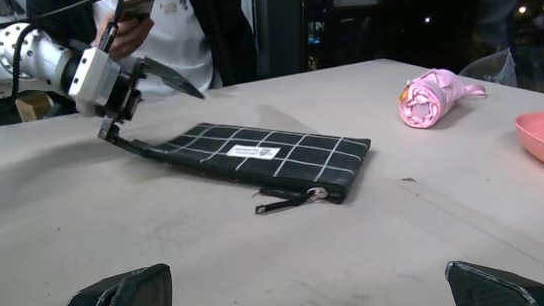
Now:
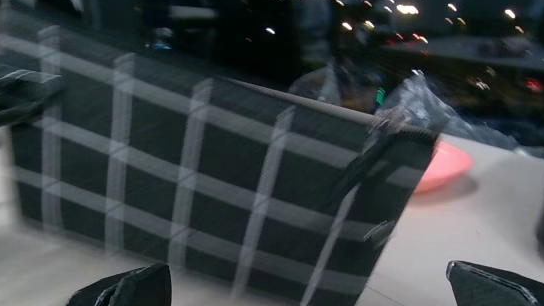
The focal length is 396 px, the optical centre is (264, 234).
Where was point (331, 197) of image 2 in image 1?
moved
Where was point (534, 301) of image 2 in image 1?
on the gripper
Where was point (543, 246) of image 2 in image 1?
out of view
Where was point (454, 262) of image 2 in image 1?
on the gripper
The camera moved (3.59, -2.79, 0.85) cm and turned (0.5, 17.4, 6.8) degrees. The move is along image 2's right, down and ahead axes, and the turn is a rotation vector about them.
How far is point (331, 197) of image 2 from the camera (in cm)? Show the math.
In image 1: it moved, so can't triangulate
Estimated depth ≈ 19.8 cm
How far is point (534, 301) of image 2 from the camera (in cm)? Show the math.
In image 1: it moves with the camera, so can't triangulate
Estimated depth ≈ 7.2 cm
